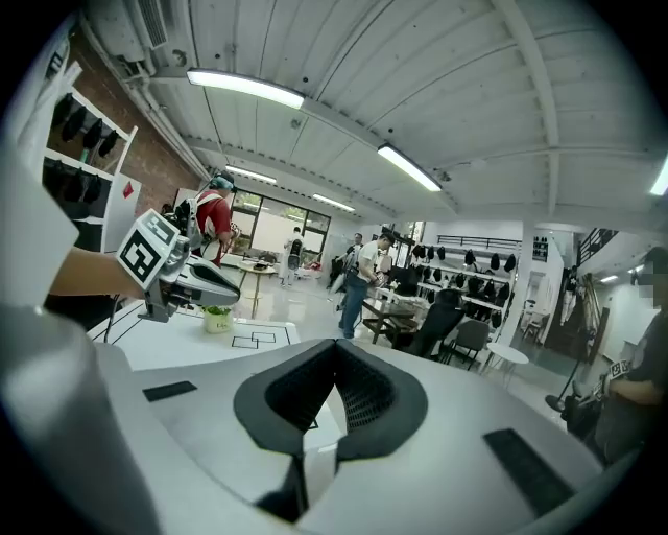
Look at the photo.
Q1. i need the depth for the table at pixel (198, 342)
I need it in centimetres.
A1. 44.3 centimetres.

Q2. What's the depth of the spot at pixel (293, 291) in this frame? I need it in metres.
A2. 4.152 metres.

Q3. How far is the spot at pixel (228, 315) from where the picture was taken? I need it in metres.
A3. 0.540 metres.

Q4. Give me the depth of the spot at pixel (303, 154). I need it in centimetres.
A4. 270.8 centimetres.

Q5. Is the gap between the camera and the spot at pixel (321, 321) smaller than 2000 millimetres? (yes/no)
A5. No.

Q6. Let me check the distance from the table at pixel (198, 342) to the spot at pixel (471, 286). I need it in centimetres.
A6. 330.6 centimetres.

